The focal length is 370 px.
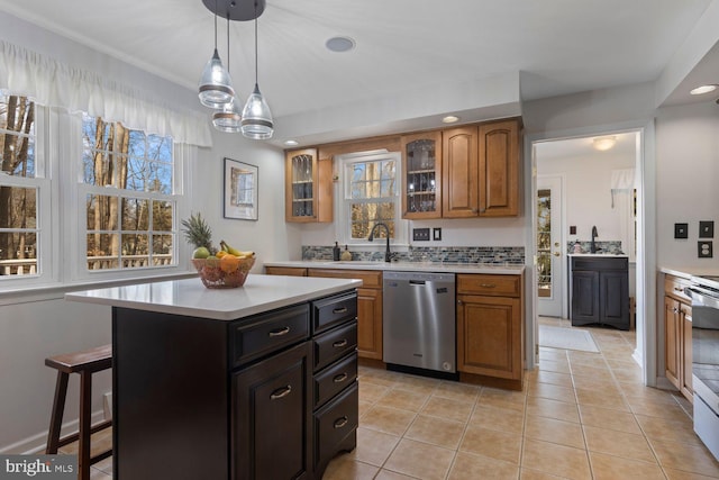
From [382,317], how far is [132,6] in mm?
2668

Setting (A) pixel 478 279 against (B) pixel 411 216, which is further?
(B) pixel 411 216

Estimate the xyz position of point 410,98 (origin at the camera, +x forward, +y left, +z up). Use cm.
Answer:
(309, -42, 117)

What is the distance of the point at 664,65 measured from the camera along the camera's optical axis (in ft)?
8.62

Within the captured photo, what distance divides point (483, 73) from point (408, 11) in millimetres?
988

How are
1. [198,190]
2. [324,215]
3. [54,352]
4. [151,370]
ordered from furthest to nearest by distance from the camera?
[324,215], [198,190], [54,352], [151,370]

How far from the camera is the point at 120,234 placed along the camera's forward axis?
2.58 meters

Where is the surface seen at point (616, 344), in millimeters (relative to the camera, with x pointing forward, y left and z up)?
(4031, -2783, -1133)

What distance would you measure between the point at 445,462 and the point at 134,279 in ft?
7.46

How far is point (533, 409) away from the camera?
2527 millimetres

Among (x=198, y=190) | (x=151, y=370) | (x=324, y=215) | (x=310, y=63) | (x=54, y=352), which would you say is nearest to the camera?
(x=151, y=370)

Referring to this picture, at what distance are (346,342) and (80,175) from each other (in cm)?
195

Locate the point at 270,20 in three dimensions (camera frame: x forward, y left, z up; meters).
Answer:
(2.06, 0.49, 1.21)

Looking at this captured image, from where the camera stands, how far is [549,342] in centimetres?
414

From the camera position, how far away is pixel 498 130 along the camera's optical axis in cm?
308

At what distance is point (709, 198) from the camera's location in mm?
2760

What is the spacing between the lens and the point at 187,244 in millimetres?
2977

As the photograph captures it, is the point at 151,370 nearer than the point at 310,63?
Yes

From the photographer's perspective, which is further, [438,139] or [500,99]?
[438,139]

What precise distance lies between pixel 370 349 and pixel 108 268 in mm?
2096

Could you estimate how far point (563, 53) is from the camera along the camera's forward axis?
8.02ft

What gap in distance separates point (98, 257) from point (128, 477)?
4.86 feet

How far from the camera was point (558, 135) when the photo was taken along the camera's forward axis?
3.18 meters
